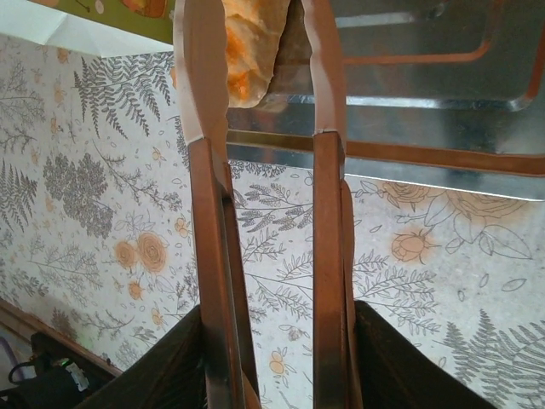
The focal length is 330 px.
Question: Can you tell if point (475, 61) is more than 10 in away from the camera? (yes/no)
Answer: No

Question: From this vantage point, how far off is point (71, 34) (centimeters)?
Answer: Around 25.2 cm

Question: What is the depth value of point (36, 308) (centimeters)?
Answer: Around 46.4 cm

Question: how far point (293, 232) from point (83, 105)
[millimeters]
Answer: Around 256 mm

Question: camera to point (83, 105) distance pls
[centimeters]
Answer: Around 33.0 cm

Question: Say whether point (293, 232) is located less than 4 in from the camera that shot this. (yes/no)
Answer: No

